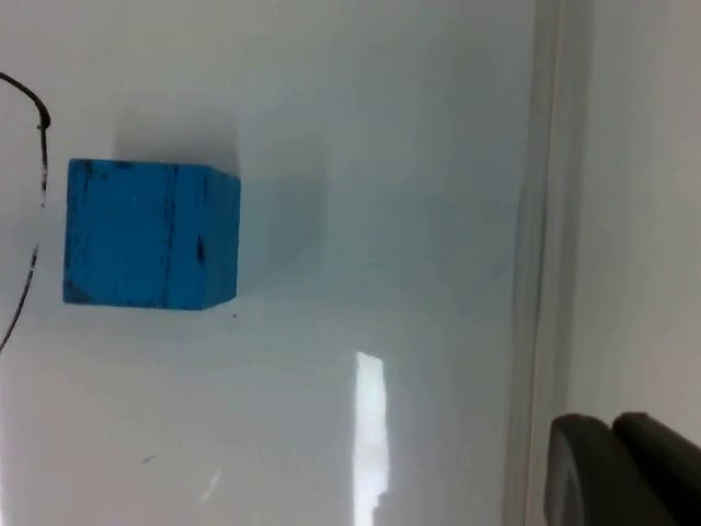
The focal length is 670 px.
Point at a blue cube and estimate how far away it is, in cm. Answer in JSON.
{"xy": [150, 232], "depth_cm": 23.1}
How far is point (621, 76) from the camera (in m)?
0.271
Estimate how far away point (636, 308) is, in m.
0.271
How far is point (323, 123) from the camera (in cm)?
27.7
